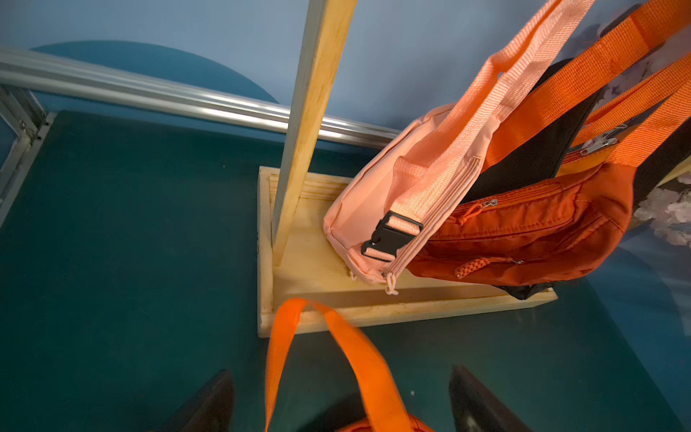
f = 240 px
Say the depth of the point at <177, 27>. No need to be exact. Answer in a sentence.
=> The distance between the lens and the point at <177, 27> is 32 centimeters.
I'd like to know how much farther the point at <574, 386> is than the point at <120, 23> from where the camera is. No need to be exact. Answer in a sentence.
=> Relative to the point at <120, 23>, the point at <574, 386> is further back by 14 centimeters.
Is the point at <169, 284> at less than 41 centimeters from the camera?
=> Yes
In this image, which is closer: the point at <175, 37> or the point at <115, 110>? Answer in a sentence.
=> Looking at the point at <175, 37> and the point at <115, 110>, the camera sits closer to the point at <175, 37>.
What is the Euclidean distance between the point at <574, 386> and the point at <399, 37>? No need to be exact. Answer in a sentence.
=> The vector from the point at <574, 386> to the point at <399, 37> has a length of 65 centimeters.
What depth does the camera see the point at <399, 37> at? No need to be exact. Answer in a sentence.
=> In this image, the depth of the point at <399, 37> is roughly 39 centimeters.
